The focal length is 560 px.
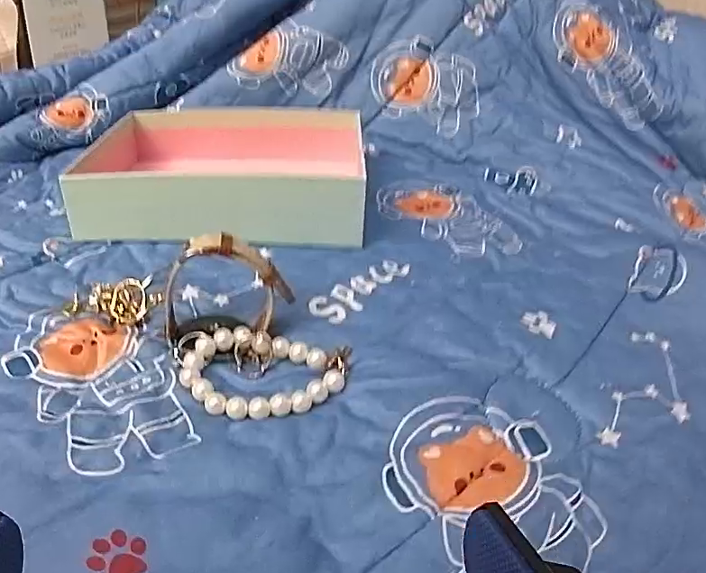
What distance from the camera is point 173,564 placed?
0.520 feet

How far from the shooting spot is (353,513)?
0.624 feet

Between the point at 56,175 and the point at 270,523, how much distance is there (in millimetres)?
381

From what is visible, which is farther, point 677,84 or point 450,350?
point 677,84

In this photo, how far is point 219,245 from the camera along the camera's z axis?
24.4 centimetres

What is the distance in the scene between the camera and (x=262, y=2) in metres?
0.520

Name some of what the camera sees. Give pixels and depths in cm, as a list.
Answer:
- blue astronaut-print quilt (562, 305): 31.4 cm

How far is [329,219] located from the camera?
33.7 cm

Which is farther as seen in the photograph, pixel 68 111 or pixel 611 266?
pixel 68 111

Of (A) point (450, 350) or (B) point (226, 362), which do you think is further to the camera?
(A) point (450, 350)

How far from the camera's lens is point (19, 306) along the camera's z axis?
0.270 meters

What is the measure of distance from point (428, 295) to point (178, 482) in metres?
0.177

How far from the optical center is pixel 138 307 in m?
0.281

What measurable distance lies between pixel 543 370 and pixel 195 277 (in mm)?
199

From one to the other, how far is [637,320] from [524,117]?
0.857ft

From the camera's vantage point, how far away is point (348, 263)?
33.3 centimetres

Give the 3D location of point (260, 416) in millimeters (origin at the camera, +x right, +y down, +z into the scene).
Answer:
(-38, 54, 223)

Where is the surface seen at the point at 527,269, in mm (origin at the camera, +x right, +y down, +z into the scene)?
(113, -13, 345)
